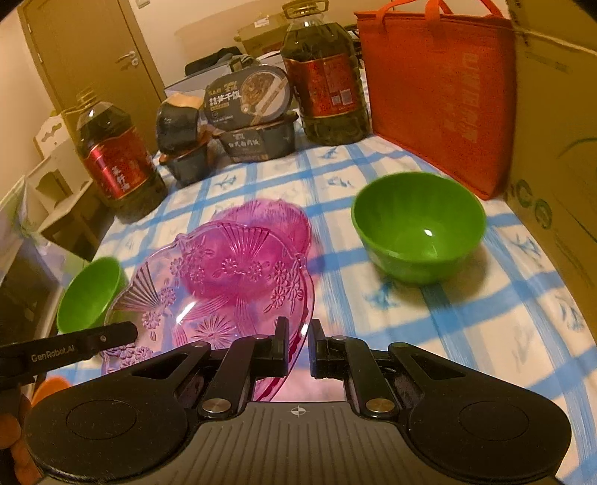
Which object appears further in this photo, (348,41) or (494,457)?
(348,41)

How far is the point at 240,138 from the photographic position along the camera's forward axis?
1.833 ft

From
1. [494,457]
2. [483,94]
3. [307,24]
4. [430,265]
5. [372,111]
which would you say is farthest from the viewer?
[372,111]

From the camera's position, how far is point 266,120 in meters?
0.521

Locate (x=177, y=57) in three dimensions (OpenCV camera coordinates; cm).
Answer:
(-74.2, -125.4, 129.4)

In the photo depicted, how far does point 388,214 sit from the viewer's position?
13.24 inches

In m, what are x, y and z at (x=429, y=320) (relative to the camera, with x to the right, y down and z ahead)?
(0.139, 0.065, 0.266)

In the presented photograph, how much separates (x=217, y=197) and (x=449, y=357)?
1.599ft

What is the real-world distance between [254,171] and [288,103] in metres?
0.160

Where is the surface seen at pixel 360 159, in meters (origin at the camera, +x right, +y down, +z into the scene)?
(0.122, -0.191, 0.505)

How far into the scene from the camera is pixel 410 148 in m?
0.483

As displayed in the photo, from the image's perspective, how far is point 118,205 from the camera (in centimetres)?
55.8

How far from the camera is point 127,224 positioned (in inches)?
23.31

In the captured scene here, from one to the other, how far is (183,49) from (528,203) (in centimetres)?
185.2

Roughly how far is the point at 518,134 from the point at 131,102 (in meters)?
2.068

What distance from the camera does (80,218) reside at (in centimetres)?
121.5

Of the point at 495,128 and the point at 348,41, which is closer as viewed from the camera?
the point at 495,128

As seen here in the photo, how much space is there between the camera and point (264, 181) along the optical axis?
1.743 ft

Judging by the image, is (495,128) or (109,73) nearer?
(495,128)

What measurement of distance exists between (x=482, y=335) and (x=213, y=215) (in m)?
0.463

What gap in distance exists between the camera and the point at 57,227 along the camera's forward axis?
1162 mm

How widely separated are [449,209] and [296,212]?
0.197 metres

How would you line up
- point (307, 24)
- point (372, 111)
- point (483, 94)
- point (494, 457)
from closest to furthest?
point (494, 457) < point (483, 94) < point (307, 24) < point (372, 111)
